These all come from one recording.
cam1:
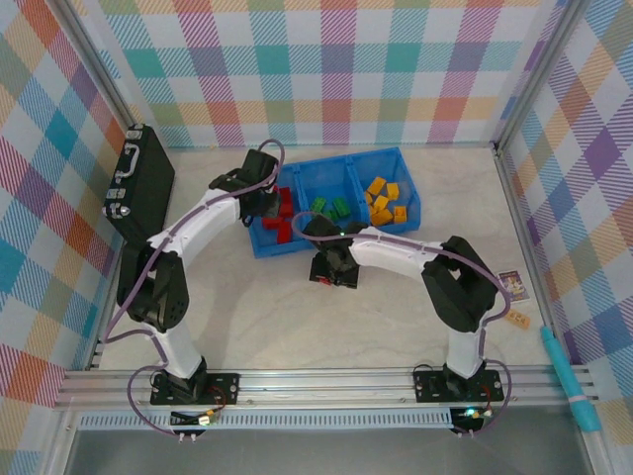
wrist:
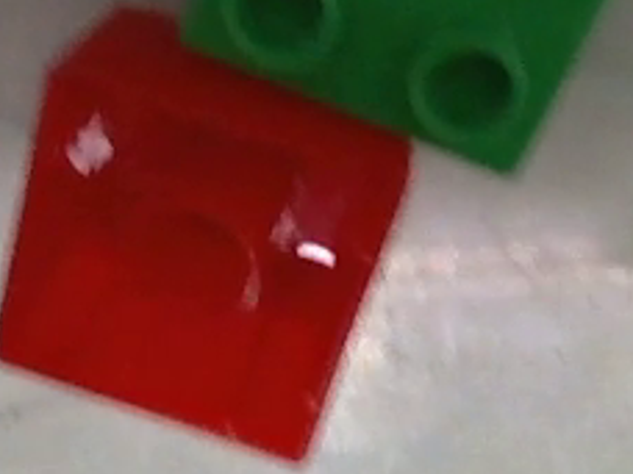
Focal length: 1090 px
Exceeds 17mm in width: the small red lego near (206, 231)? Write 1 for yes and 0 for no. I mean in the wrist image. 1
